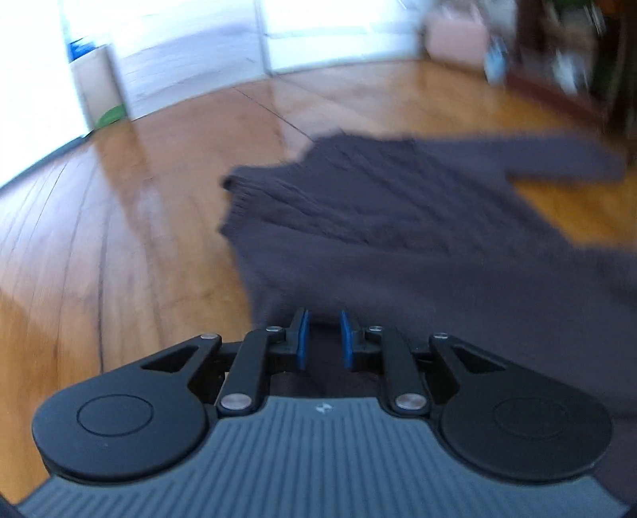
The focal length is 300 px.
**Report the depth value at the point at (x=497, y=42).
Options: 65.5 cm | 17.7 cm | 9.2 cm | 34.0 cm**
65.5 cm

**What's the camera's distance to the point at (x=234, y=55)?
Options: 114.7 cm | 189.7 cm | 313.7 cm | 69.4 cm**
69.4 cm

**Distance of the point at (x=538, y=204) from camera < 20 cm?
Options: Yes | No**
No

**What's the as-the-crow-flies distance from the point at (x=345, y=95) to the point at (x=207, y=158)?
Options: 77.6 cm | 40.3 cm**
40.3 cm

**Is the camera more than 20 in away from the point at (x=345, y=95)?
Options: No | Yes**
Yes

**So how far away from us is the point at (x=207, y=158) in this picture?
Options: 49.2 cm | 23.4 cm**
49.2 cm

